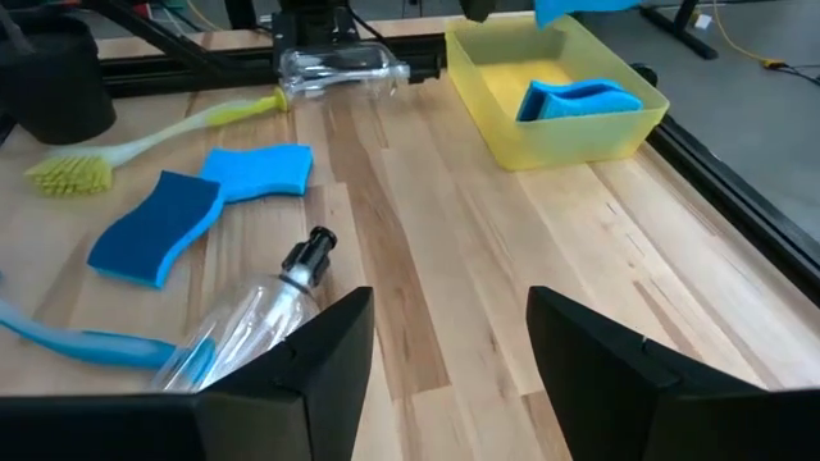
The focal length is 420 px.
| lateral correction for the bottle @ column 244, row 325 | 12.7 centimetres to the left |
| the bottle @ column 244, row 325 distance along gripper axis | 13.9 centimetres |
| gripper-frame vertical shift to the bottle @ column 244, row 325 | 10.1 centimetres down |
